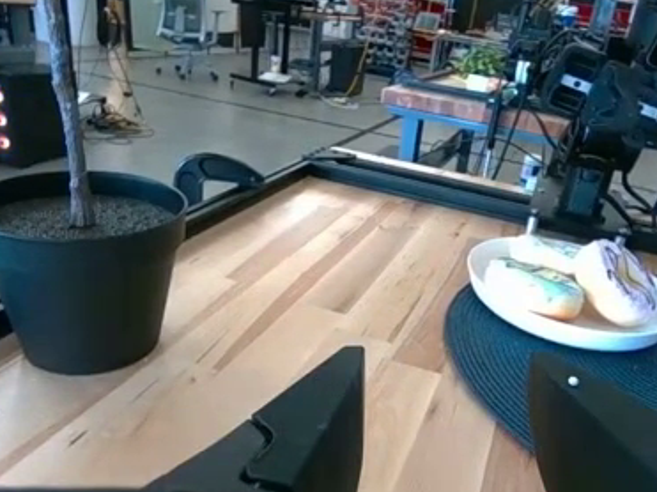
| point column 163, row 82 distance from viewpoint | 5.12 m. |
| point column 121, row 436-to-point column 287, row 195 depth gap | 0.41 m. |
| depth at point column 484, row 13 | 4.42 m. |
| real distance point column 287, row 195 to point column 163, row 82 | 4.75 m. |
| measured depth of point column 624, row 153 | 0.64 m. |
